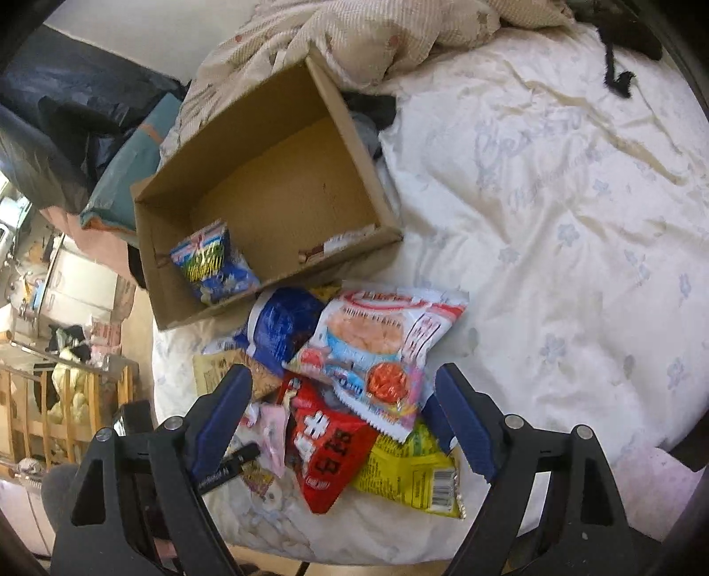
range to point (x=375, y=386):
18.0 centimetres
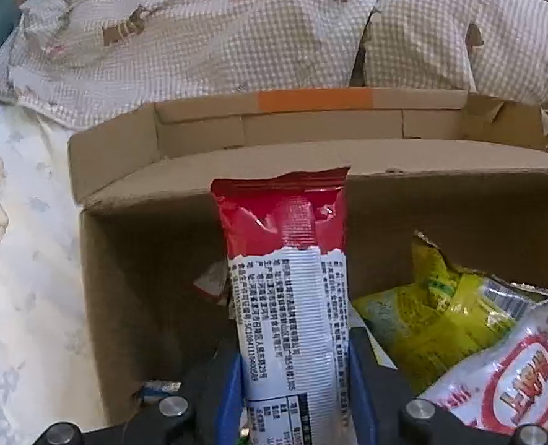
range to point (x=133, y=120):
22.7 centimetres
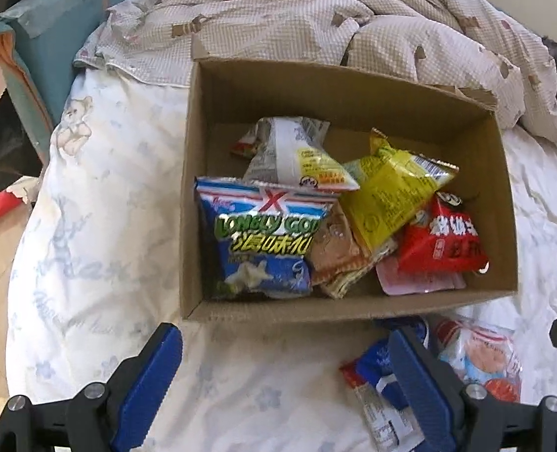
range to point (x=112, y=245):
27.7 centimetres
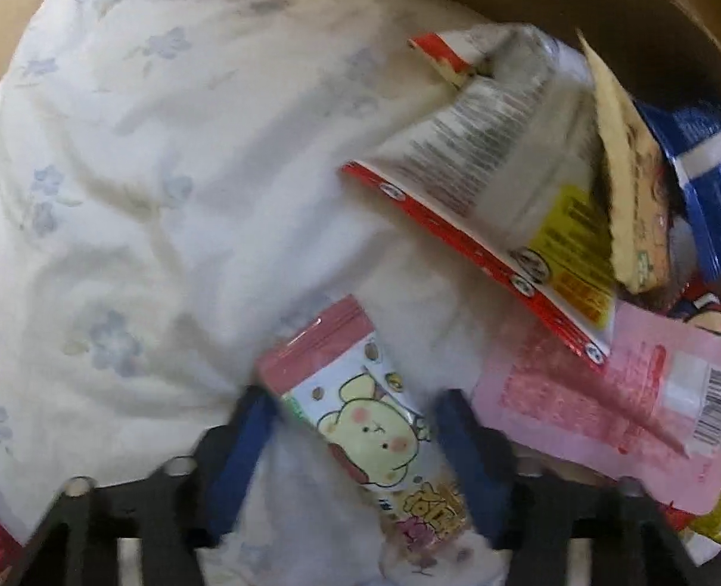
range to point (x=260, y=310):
10.5 centimetres
